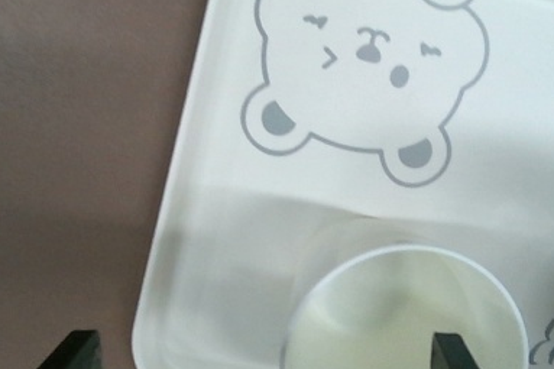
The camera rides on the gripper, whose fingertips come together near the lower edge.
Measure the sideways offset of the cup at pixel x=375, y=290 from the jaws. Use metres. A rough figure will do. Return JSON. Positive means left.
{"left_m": -0.04}
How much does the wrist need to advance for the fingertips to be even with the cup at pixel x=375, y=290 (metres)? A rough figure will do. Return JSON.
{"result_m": 0.08}
